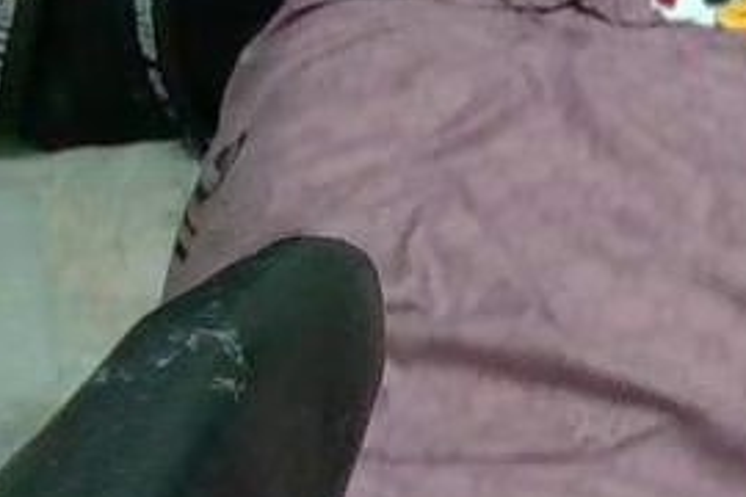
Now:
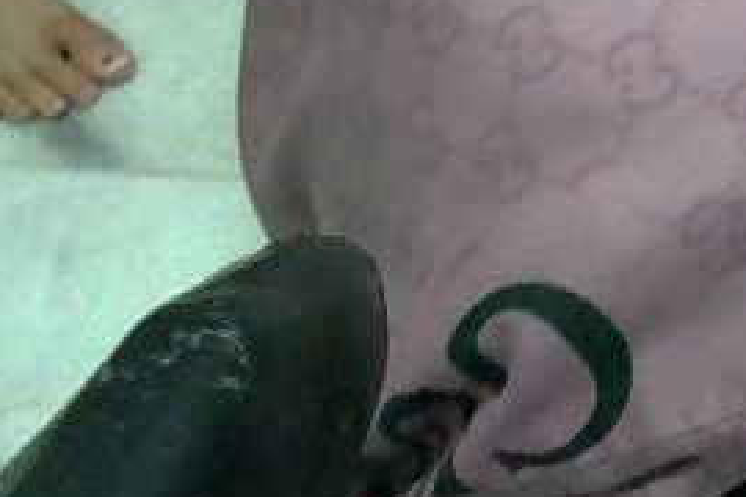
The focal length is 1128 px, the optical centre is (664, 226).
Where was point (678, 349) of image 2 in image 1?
out of view
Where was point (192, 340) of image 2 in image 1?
on the gripper
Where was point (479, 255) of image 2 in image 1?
out of view
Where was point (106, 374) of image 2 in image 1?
on the gripper
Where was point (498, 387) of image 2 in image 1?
out of view
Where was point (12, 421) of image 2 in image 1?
out of view
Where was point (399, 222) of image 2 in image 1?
out of view
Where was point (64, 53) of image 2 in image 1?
out of view
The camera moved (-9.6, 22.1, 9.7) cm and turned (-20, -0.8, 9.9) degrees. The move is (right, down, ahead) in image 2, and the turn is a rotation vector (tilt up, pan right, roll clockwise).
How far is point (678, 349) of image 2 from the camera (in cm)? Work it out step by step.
Match in image 1: out of view, so can't triangulate
Estimated depth ≈ 21.1 cm
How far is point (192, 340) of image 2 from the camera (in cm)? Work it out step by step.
Match in image 1: it moves with the camera, so can't triangulate
Estimated depth ≈ 7.0 cm
